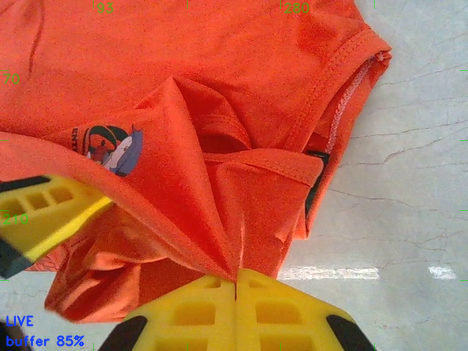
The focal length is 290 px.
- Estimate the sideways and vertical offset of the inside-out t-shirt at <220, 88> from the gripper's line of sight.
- left by 8 millimetres, up by 43 millimetres
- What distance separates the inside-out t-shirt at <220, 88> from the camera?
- 178 millimetres
